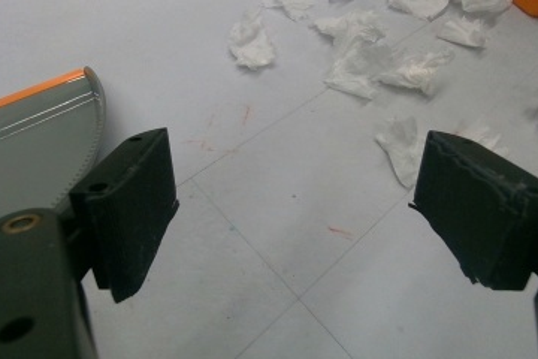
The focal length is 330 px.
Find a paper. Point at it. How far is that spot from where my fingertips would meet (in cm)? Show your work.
Where the fingertips would meet: at (290, 165), depth ≈ 10.8 cm
Paper: at (251, 47), depth ≈ 26.2 cm
Forward = object depth − fingertip depth = 26.2 − 10.8 = 15.4 cm
Right of the fingertips ≈ -2.5 cm
Down from the fingertips ≈ -10.3 cm
Total distance = √(forward² + right² + down²) = √(15.4² + (-2.5)² + (-10.3)²) = 18.7 cm
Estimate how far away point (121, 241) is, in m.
0.074
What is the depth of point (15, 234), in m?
0.065
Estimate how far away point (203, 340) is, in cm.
14.5
